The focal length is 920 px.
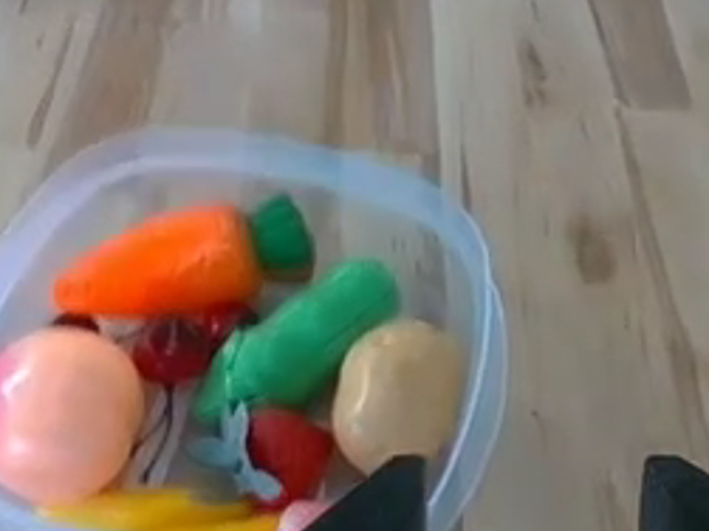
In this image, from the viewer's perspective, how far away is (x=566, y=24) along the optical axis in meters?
0.509

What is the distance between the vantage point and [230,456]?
30.7cm

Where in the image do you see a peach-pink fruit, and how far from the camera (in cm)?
[57, 402], 29.1 cm

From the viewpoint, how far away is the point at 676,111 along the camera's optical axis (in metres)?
0.464

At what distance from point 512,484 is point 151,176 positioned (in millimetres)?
208

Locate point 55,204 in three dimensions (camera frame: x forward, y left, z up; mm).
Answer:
(403, 123, 24)

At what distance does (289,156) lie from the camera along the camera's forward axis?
42.7 cm

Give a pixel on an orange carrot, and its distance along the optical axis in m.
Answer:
(159, 261), 0.333 m

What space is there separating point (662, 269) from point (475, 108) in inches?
4.99

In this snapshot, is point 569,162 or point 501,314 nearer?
point 501,314

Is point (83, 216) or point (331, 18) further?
point (331, 18)

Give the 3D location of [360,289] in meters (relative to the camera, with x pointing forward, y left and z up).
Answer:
(0.334, -0.003, -0.009)

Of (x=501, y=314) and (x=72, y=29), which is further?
(x=72, y=29)

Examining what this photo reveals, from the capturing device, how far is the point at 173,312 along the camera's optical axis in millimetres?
336

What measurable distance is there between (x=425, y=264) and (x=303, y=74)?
0.445 ft

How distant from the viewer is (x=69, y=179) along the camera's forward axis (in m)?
0.412

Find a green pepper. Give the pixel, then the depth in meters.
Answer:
(309, 334), 0.323 meters

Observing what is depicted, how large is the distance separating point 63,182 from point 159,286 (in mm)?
106

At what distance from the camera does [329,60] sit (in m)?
0.476

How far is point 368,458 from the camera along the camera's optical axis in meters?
0.301
